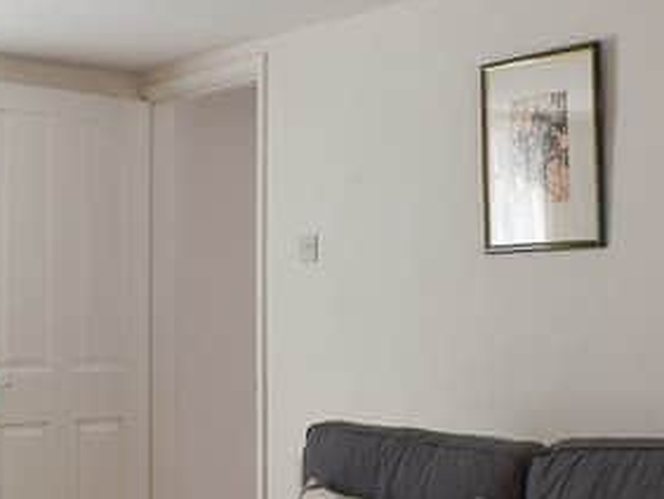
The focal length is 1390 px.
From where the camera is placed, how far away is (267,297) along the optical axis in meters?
5.10

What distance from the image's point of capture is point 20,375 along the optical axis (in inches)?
211

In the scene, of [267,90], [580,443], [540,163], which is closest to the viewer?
[580,443]

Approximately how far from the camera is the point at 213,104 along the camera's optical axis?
5979 mm

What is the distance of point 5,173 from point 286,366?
1.35 meters

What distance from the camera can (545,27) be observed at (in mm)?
4077

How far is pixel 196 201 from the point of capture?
232 inches

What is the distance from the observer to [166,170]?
5.84 meters

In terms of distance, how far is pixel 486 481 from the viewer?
3.49m

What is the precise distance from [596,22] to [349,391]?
1505mm

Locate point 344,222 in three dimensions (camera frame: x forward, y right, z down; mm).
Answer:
(4749, 43, -90)

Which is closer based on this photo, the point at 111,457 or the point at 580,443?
the point at 580,443

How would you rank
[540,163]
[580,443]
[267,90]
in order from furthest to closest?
[267,90], [540,163], [580,443]

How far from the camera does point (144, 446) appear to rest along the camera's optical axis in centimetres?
571

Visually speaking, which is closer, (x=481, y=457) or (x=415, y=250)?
(x=481, y=457)

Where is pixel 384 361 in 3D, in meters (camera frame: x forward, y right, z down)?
(4.56, 0.17, 0.37)

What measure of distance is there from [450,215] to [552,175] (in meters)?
0.45

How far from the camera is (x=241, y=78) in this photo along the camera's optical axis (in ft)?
17.4

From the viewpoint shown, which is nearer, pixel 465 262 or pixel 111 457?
pixel 465 262

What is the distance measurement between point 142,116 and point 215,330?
95cm

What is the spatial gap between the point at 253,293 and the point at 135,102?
38.3 inches

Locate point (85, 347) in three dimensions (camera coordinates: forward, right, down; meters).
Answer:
(5.55, -0.99, 0.39)

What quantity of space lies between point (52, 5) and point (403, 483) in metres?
1.99
